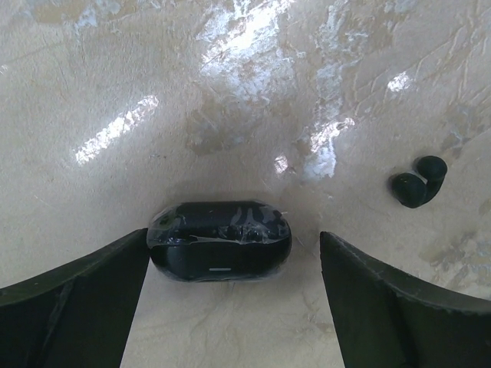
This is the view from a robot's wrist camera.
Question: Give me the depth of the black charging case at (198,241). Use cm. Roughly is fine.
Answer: 13 centimeters.

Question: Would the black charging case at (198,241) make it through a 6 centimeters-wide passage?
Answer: Yep.

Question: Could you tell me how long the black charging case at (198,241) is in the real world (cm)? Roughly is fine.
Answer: 6 centimeters.

